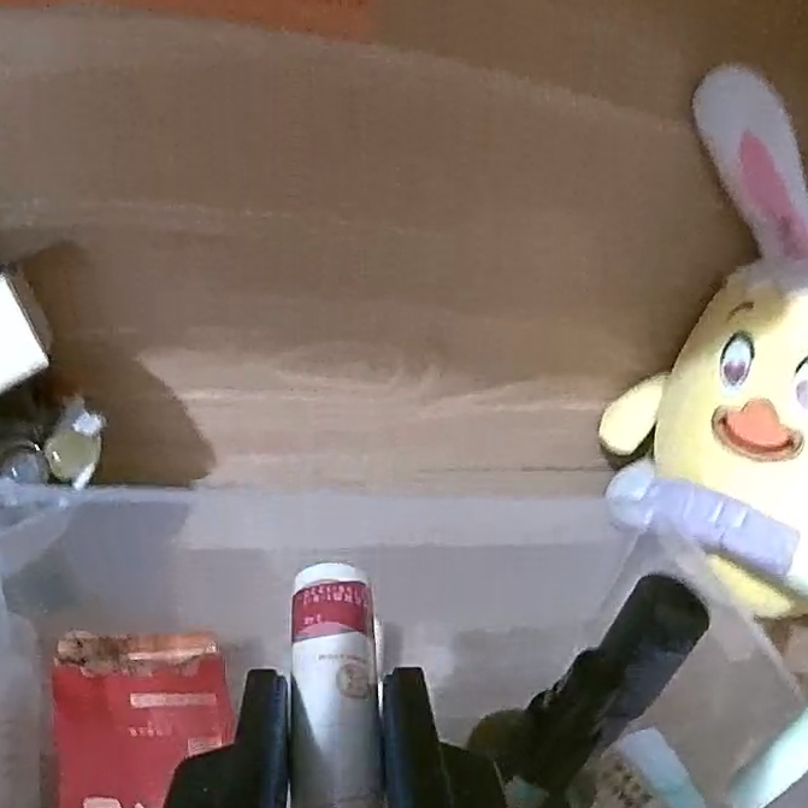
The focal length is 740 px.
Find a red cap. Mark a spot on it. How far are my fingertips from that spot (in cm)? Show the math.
Where the fingertips would meet: pixel (337, 699), depth ~ 13.1 cm
Red cap: pixel (334, 607), depth ~ 13.0 cm
Forward = object depth - fingertip depth = 13.0 - 13.1 = -0.1 cm
Right of the fingertips ~ -0.1 cm
Down from the fingertips ~ -1.7 cm
Straight-line distance = sqrt(forward**2 + right**2 + down**2) = sqrt((-0.1)**2 + (-0.1)**2 + (-1.7)**2) = 1.7 cm
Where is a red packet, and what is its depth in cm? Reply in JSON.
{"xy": [130, 727], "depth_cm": 20.8}
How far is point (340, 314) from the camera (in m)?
0.331
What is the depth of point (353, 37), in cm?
25.2
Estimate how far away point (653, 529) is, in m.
0.282
